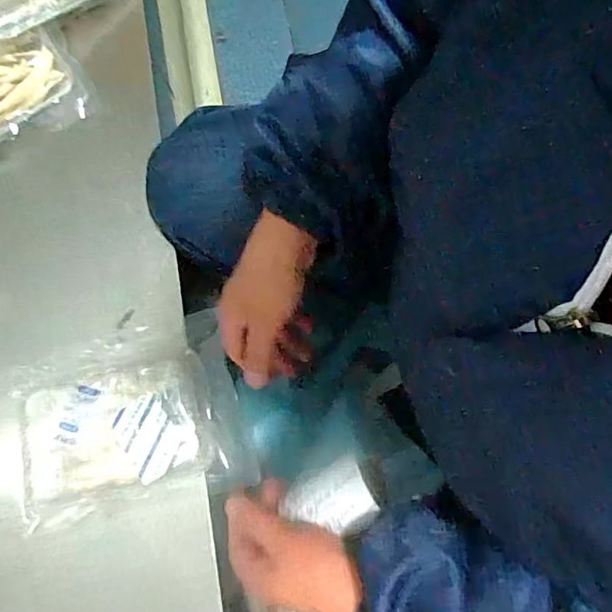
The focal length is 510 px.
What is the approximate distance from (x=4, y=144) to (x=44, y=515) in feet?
1.20

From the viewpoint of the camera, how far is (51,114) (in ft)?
1.77

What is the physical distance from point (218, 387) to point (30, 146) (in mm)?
334

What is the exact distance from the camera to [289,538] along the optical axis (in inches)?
15.93

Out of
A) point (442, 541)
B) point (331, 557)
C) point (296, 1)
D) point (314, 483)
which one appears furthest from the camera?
point (296, 1)

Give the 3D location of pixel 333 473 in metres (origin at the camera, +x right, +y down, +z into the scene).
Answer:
(0.023, 0.133, 0.426)

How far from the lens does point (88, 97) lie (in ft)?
1.78

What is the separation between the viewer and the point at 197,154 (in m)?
0.44

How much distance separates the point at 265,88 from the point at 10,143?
674 mm

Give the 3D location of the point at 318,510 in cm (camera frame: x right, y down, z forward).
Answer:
(1.0, 15.9, 42.0)

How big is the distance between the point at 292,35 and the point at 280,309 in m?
0.88

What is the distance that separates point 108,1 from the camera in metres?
0.58

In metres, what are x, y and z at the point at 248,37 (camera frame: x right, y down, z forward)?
(-0.122, -0.567, 1.037)

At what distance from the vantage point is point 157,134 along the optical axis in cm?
57.0

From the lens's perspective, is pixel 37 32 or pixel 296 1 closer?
pixel 37 32

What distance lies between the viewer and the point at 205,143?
0.43 meters

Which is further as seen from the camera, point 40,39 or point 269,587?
point 40,39

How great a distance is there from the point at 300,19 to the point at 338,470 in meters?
0.97

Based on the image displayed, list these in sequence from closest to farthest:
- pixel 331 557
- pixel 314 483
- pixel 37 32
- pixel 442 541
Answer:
pixel 442 541 → pixel 331 557 → pixel 314 483 → pixel 37 32

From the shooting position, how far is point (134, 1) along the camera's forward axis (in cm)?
59.3

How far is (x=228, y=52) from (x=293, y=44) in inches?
5.59

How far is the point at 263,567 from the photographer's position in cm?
40.0
